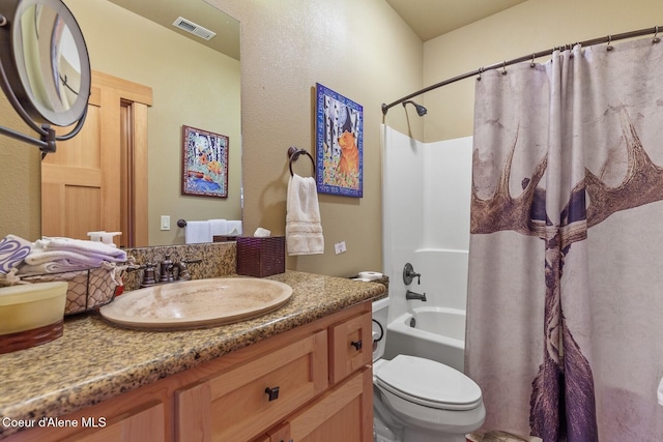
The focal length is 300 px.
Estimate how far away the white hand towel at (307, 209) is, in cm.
135.4
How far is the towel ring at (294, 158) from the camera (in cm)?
140.4
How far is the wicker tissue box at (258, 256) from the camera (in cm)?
111.9
